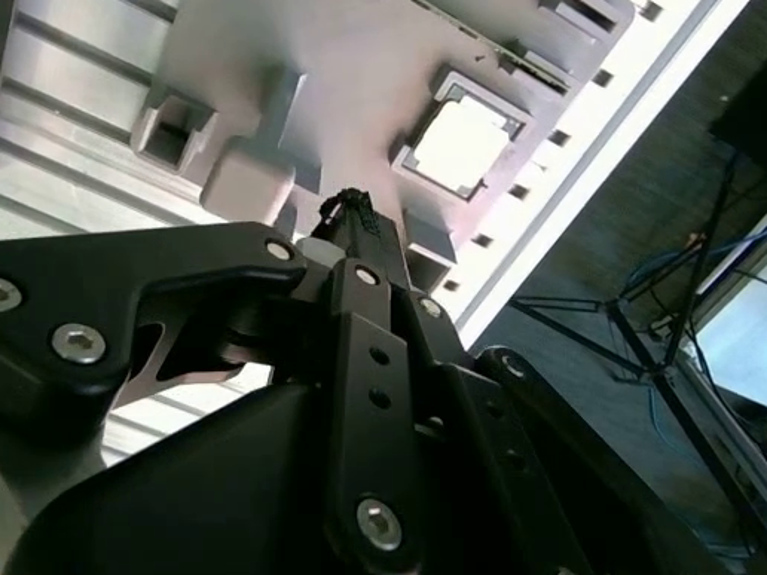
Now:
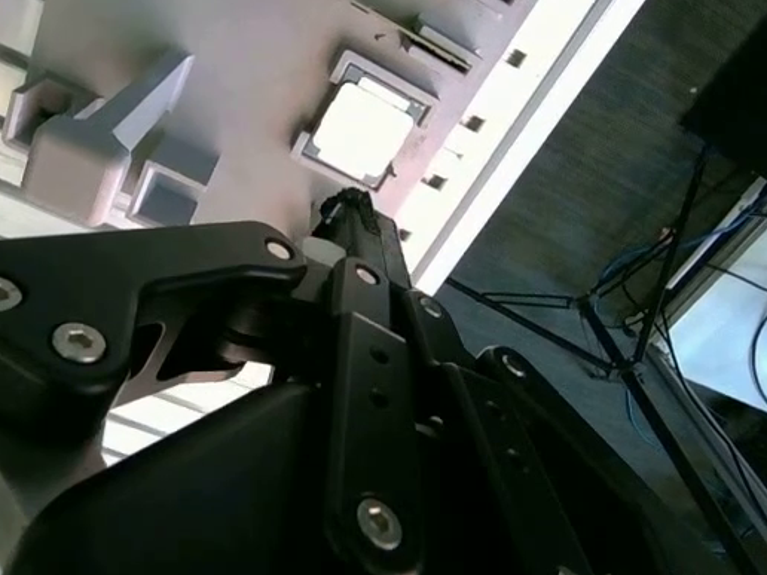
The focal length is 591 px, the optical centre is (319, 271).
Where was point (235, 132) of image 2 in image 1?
[339, 145]
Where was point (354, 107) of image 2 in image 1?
[455, 123]
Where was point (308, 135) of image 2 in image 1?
[409, 149]
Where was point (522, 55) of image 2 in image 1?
[609, 76]
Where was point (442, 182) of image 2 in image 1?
[525, 192]
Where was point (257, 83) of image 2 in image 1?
[363, 100]
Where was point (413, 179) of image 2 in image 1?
[500, 189]
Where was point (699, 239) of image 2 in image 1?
[730, 246]
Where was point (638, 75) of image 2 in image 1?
hidden
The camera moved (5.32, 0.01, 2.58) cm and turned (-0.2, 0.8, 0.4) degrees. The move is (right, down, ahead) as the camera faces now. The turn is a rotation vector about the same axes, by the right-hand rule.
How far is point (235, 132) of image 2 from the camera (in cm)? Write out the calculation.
Match in image 1: (339, 145)
Lens distortion: small
With the camera's turn undone = (339, 145) rotated by (0.2, -0.8, -0.4) degrees = (330, 143)
Shift in x = 330 − 235 = 95 px
Pixels from centre = 330 − 319 = 11 px
Depth = (focal length × move right − pixels from centre × move ahead) ÷ shift = (591 × 5.32 − 11 × 2.58) ÷ 95 = (3144.12 − 28.38) ÷ 95 = 3115.74 ÷ 95 = 32.8 cm
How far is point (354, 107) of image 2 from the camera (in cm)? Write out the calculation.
Match in image 1: (455, 123)
Lens distortion: small
With the camera's turn undone = (455, 123) rotated by (0.2, -0.8, -0.4) degrees = (445, 120)
Shift in x = 445 − 354 = 91 px
Pixels from centre = 445 − 319 = 126 px
Depth = (focal length × move right − pixels from centre × move ahead) ÷ shift = (591 × 5.32 − 126 × 2.58) ÷ 91 = (3144.12 − 325.08) ÷ 91 = 2819.04 ÷ 91 = 31.0 cm
